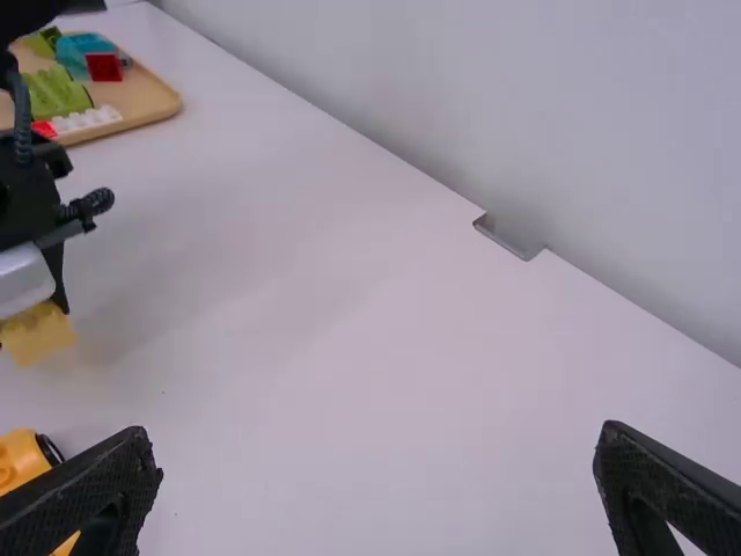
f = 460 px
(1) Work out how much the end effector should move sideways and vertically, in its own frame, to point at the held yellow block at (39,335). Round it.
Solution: The gripper should go 8 inches left and 3 inches down.
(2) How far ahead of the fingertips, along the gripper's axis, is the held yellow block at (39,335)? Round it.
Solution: That'd be 6 inches.
